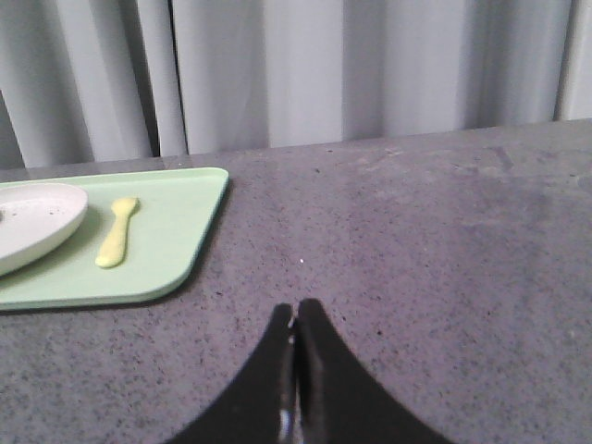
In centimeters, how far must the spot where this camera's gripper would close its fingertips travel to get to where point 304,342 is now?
2.7

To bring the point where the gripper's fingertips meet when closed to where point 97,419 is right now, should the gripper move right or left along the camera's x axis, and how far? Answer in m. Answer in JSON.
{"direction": "left", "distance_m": 0.109}

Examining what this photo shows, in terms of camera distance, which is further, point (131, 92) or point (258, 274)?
point (131, 92)

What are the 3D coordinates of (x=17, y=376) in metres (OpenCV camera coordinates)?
(-0.171, 0.102, 0.284)

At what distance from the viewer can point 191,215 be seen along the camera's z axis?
468 millimetres

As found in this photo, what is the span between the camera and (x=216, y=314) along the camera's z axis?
12.66 inches

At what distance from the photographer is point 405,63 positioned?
0.620 meters

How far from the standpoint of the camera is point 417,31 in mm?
600

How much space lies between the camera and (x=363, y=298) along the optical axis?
0.323m

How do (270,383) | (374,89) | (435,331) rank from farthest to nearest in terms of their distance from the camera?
(374,89), (435,331), (270,383)

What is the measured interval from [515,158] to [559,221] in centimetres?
15.7

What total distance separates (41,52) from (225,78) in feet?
0.854

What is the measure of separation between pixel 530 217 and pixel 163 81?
0.488 metres

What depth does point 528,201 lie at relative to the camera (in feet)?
1.419

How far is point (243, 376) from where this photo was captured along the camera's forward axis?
3.13 inches

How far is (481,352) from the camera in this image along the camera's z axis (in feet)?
0.879

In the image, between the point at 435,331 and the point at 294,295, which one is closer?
the point at 435,331

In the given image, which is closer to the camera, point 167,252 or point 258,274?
point 258,274

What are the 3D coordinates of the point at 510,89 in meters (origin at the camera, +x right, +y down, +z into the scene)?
(0.300, -0.169, 0.635)

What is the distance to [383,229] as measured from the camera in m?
0.409

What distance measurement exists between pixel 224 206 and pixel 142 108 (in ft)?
0.916

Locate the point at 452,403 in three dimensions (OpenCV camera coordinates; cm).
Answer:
(8.3, 10.0, 23.8)

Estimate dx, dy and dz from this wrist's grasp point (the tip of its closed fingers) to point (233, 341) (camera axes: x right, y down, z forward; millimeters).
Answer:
(-41, 52, 178)

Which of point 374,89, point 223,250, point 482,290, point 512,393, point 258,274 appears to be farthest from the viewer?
point 374,89

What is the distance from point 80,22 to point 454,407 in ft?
2.039

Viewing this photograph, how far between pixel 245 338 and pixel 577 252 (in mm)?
259

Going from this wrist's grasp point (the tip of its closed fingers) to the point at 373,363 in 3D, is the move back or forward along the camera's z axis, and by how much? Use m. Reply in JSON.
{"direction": "forward", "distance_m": 0.151}
